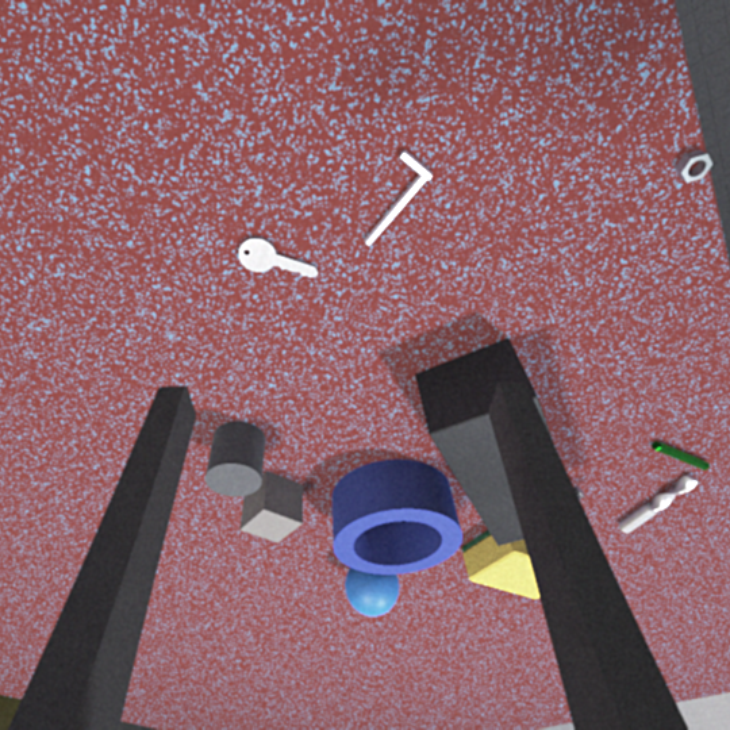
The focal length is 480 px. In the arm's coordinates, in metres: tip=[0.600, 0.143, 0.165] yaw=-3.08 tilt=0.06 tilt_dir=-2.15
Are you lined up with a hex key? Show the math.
Hex key: pixel (404, 196)
Spot straight below the gripper: (327, 173)
Offset right in the picture ≈ 0.040 m
Offset up in the picture ≈ -0.013 m
Picture right, in the arm's axes = (cos(yaw), sin(yaw)) = (cos(-3.08), sin(-3.08)) = (-0.998, -0.062)
Picture up, in the arm's axes = (-sin(yaw), cos(yaw)) = (0.062, -0.998)
Move = offset right * picture right + offset up * picture up = 0.040 * (-0.998, -0.062) + (-0.013) * (0.062, -0.998) = (-0.041, 0.010) m
New position = tip + move = (0.600, 0.143) + (-0.041, 0.010) = (0.559, 0.153) m
Length of the move = sqrt((-0.041)^2 + 0.010^2) = 0.042 m
Lined up (within 0.02 m)? 0.042 >= 0.02, so no
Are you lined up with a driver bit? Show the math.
Driver bit: pixel (680, 456)
Spot straight below the gripper: (327, 173)
Offset right in the picture ≈ 0.293 m
Offset up in the picture ≈ -0.243 m
Picture right, in the arm's axes = (cos(yaw), sin(yaw)) = (cos(-3.08), sin(-3.08)) = (-0.998, -0.062)
Picture up, in the arm's axes = (-sin(yaw), cos(yaw)) = (0.062, -0.998)
Move = offset right * picture right + offset up * picture up = 0.293 * (-0.998, -0.062) + (-0.243) * (0.062, -0.998) = (-0.307, 0.224) m
New position = tip + move = (0.600, 0.143) + (-0.307, 0.224) = (0.293, 0.367) m
Length of the move = sqrt((-0.307)^2 + 0.224^2) = 0.380 m
Lined up (within 0.02 m)? 0.380 >= 0.02, so no
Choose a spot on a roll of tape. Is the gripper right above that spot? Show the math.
Roll of tape: pixel (394, 500)
Spot straight below the gripper: (327, 173)
Offset right in the picture ≈ 0.044 m
Offset up in the picture ≈ -0.242 m
Picture right, in the arm's axes = (cos(yaw), sin(yaw)) = (cos(-3.08), sin(-3.08)) = (-0.998, -0.062)
Picture up, in the arm's axes = (-sin(yaw), cos(yaw)) = (0.062, -0.998)
Move = offset right * picture right + offset up * picture up = 0.044 * (-0.998, -0.062) + (-0.242) * (0.062, -0.998) = (-0.059, 0.239) m
New position = tip + move = (0.600, 0.143) + (-0.059, 0.239) = (0.541, 0.382) m
Length of the move = sqrt((-0.059)^2 + 0.239^2) = 0.246 m
Lined up (within 0.02 m)? 0.246 >= 0.02, so no
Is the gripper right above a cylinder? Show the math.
Cylinder: pixel (235, 458)
Spot straight below the gripper: (327, 173)
Offset right in the picture ≈ -0.072 m
Offset up in the picture ≈ -0.187 m
Picture right, in the arm's axes = (cos(yaw), sin(yaw)) = (cos(-3.08), sin(-3.08)) = (-0.998, -0.062)
Picture up, in the arm's axes = (-sin(yaw), cos(yaw)) = (0.062, -0.998)
Move = offset right * picture right + offset up * picture up = -0.072 * (-0.998, -0.062) + (-0.187) * (0.062, -0.998) = (0.060, 0.191) m
New position = tip + move = (0.600, 0.143) + (0.060, 0.191) = (0.660, 0.334) m
Length of the move = sqrt(0.060^2 + 0.191^2) = 0.200 m
Lined up (within 0.02 m)? 0.200 >= 0.02, so no
